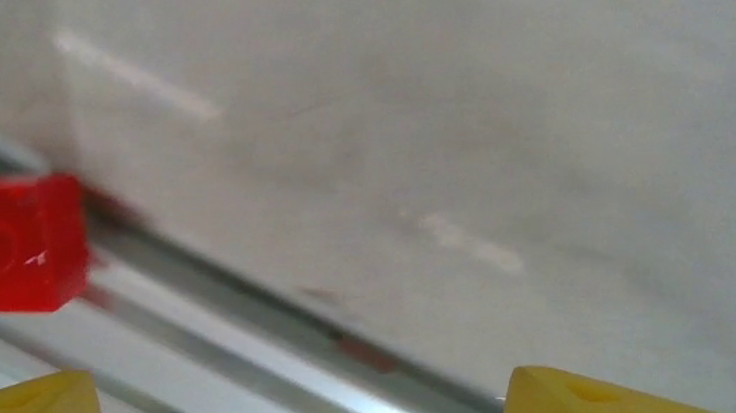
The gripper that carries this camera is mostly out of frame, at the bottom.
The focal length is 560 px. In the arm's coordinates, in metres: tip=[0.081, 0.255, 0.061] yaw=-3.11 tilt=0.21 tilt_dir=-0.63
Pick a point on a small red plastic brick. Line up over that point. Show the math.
Small red plastic brick: at (4, 237)
Going straight down, the gripper lands at: (333, 259)
Error right in the image ≈ -0.077 m
Error up in the image ≈ 0.011 m
Image right, in the arm's axes = (cos(yaw), sin(yaw)) = (cos(-3.11), sin(-3.11)) = (-1.000, -0.032)
Image up, in the arm's axes = (-sin(yaw), cos(yaw)) = (0.032, -1.000)
Move = error right × image right + error up × image up = -0.077 × (-1.000, -0.032) + 0.011 × (0.032, -1.000) = (0.077, -0.009) m
Goal = tip + move = (0.081, 0.255) + (0.077, -0.009) = (0.158, 0.246) m
Distance to move = √(0.077² + (-0.009)²) = 0.078 m
Already lined up (within 0.02 m)? 0.078 ≥ 0.02, so no
